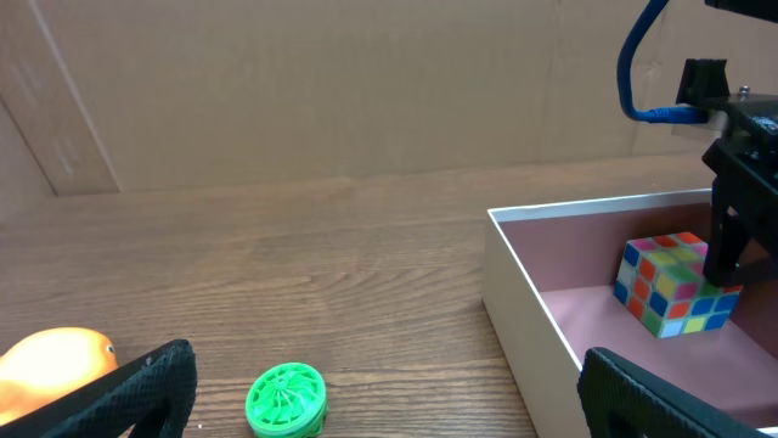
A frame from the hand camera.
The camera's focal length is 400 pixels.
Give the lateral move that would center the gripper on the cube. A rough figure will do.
Right: 201 millimeters
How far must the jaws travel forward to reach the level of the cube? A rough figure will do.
163 millimeters
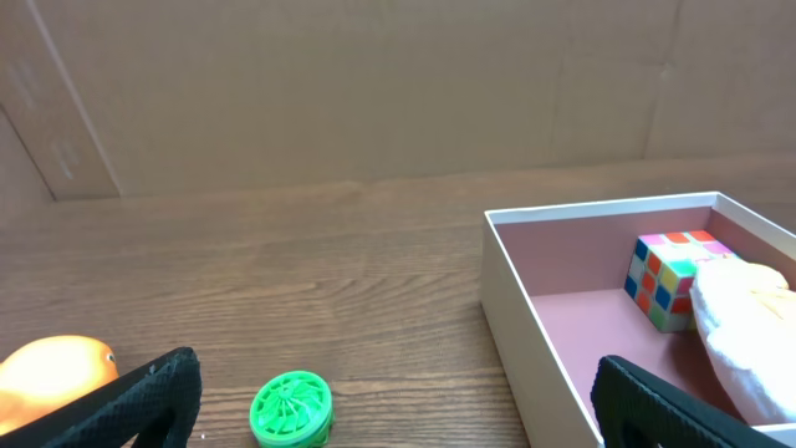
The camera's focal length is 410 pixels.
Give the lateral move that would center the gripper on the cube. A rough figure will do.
Right: 209 millimeters
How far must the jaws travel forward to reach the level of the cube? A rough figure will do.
197 millimeters
